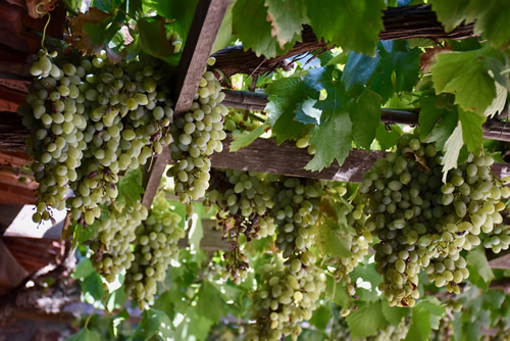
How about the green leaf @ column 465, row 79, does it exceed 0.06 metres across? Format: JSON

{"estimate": true}

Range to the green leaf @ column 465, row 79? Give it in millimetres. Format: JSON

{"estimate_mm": 1390}

